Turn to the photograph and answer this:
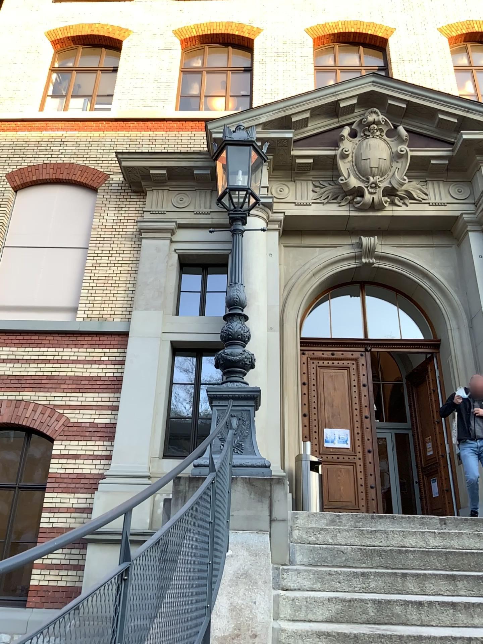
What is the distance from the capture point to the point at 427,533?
4.22m

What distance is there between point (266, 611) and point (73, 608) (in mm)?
1807

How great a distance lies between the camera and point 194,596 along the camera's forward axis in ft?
7.72

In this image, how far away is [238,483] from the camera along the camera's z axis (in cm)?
402

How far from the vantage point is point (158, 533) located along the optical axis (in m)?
2.08

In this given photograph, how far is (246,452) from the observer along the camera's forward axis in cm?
439

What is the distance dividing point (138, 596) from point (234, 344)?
3055 mm

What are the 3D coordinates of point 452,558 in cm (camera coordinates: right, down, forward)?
(150, 172, 379)

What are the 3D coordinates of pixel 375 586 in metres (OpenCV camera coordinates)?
(0.84, 1.70, 3.36)

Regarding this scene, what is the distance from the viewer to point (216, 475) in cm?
282

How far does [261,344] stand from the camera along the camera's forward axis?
4.95 m

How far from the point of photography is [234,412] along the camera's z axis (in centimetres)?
444

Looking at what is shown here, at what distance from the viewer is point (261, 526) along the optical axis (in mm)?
3904

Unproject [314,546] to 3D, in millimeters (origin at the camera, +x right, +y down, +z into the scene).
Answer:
(541, 1688, 3918)
